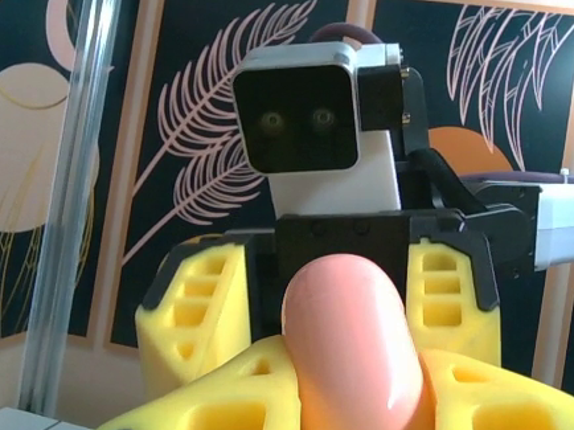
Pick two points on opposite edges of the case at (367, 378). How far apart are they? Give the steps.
Real span ~ 1.9 cm
Opposite edges: (299, 387), (424, 372)
Span in pixels = sqrt((424 - 299)**2 + (387 - 372)**2) = 126 px
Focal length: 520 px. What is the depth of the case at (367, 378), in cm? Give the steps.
Distance from the camera = focal length * real span / span in pixels = 520 * 1.9 / 126 = 7.8 cm
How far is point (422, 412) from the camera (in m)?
0.073
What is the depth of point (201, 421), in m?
0.067
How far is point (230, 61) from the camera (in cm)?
84.1
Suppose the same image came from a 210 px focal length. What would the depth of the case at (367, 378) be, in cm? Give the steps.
Distance from the camera = focal length * real span / span in pixels = 210 * 1.9 / 126 = 3.2 cm
